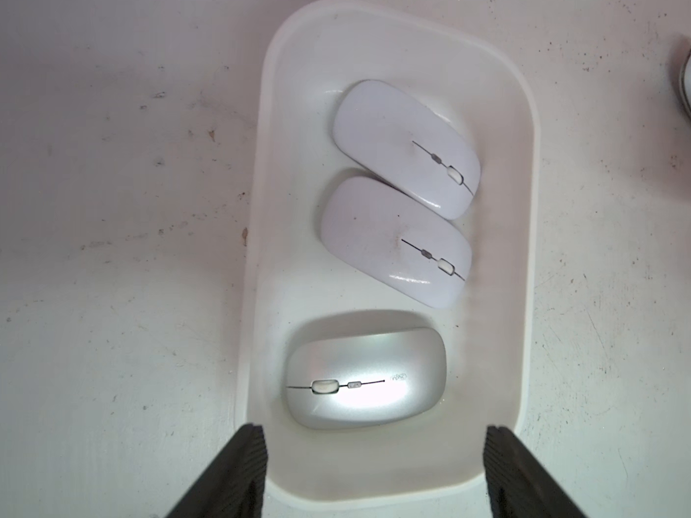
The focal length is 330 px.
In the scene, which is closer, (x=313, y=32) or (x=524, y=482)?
(x=524, y=482)

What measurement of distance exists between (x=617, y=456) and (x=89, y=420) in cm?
40.7

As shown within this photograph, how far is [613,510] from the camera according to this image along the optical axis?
0.884 feet

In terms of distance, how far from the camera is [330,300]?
0.757 ft

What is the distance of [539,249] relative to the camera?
0.262m

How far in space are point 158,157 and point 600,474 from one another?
42.0cm

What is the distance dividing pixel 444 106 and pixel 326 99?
86 mm

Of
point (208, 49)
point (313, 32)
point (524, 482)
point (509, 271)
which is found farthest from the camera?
point (208, 49)

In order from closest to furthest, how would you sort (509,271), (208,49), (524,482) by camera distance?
(524,482) → (509,271) → (208,49)

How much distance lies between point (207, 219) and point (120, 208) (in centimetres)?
4.6

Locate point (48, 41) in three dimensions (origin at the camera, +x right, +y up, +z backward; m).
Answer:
(-0.165, 0.115, -0.210)

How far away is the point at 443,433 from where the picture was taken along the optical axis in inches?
8.50

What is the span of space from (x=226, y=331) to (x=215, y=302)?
1.9cm

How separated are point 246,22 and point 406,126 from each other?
12.3 centimetres

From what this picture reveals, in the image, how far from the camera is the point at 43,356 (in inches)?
8.11

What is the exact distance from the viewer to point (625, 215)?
0.913ft

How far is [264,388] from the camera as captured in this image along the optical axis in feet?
0.700

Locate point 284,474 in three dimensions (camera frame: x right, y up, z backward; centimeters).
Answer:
(-2.9, -10.1, -17.1)

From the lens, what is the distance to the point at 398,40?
190 millimetres

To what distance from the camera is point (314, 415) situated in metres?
0.212

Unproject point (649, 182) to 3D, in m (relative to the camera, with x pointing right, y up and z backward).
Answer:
(0.296, 0.070, -0.285)

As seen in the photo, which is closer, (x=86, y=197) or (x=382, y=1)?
(x=86, y=197)

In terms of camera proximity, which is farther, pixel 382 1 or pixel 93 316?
pixel 382 1
